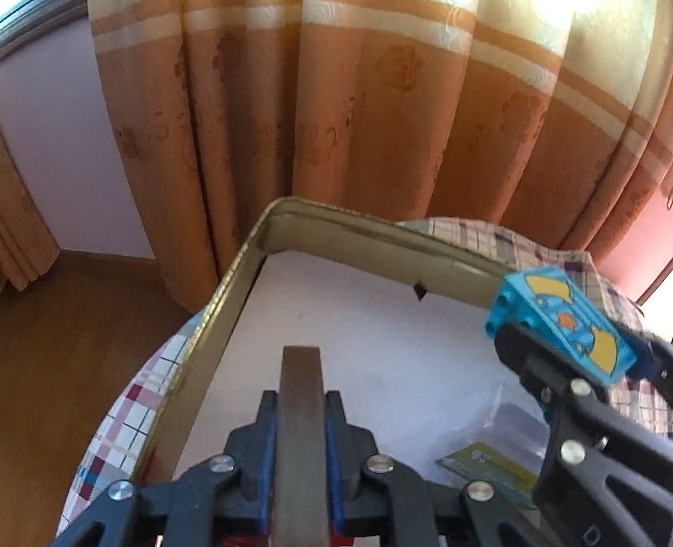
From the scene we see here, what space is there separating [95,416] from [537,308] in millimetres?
933

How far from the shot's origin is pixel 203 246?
0.637 m

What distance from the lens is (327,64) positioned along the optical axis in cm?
37.7

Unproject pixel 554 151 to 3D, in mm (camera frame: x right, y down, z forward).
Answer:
(378, -222, 449)

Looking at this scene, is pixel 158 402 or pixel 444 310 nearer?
pixel 158 402

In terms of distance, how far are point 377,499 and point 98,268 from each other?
118.1 centimetres

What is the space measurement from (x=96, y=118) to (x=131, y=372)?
66.3 cm

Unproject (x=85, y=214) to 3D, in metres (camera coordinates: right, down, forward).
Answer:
(-0.739, -0.208, 0.769)

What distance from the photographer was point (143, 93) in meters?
0.372

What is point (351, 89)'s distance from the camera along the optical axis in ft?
1.414

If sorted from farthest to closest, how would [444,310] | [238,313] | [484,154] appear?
[484,154] > [444,310] > [238,313]

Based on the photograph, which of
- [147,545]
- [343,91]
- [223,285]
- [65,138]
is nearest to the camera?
[147,545]

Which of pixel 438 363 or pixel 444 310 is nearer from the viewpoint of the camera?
pixel 438 363

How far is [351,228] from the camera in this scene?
0.184m

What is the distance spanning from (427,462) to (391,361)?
0.056 metres

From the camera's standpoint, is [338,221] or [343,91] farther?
[343,91]

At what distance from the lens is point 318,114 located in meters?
0.431

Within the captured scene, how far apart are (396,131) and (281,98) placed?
173mm

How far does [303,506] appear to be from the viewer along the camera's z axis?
0.062 m

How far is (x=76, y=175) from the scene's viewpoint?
26.14 inches

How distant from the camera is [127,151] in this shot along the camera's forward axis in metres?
0.469

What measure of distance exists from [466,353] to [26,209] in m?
1.188

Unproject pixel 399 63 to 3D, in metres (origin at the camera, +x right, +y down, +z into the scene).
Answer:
(0.095, -0.297, 0.390)
